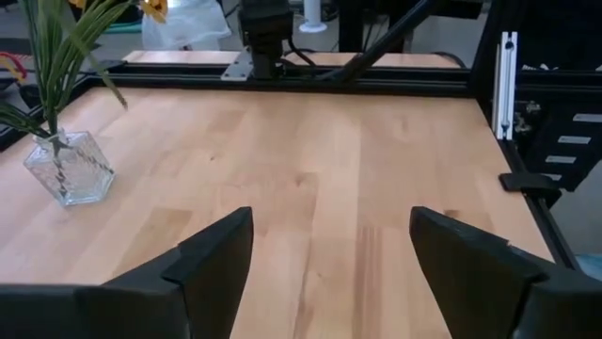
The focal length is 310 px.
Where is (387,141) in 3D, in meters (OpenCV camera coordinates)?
(0.119, -0.044, 0.433)

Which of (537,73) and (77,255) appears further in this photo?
(537,73)

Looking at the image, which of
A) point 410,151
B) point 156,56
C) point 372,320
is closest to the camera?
point 372,320

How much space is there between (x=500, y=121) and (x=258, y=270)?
15.29 inches

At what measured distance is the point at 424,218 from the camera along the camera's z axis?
97 millimetres

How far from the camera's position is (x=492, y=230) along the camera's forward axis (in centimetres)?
31.1

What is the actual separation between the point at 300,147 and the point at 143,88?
1.254 feet

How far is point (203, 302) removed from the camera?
6.8cm

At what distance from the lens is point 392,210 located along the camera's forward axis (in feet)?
1.113

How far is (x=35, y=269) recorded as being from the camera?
1.008 ft

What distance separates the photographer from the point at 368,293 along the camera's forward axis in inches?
10.66

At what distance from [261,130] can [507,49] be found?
14.84 inches

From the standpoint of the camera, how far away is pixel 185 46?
211.3cm

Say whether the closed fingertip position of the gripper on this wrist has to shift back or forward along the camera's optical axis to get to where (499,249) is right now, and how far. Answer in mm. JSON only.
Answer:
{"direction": "back", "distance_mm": 37}

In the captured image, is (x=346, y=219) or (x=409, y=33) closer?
(x=346, y=219)

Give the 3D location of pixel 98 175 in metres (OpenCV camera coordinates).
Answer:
(-0.258, 0.004, 0.381)

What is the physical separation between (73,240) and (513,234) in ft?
1.531

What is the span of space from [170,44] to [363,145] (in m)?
2.121

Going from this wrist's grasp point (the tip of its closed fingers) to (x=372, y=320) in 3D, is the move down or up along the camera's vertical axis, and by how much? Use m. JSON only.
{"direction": "down", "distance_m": 0.104}

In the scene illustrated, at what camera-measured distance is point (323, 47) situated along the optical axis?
2.812m

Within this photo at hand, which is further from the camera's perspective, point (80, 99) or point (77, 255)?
point (80, 99)

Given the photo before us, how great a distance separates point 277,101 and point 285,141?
4.80 inches

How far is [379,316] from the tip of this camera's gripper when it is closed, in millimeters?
186

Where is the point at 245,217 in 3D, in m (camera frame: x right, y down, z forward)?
(-0.018, 0.014, 0.098)

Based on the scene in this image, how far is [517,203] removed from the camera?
1.098ft

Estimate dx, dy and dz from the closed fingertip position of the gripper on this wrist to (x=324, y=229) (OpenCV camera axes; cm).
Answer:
(1.3, 4.2, 21.6)

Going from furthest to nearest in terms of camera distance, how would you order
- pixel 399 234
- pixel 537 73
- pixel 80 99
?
pixel 80 99 → pixel 537 73 → pixel 399 234
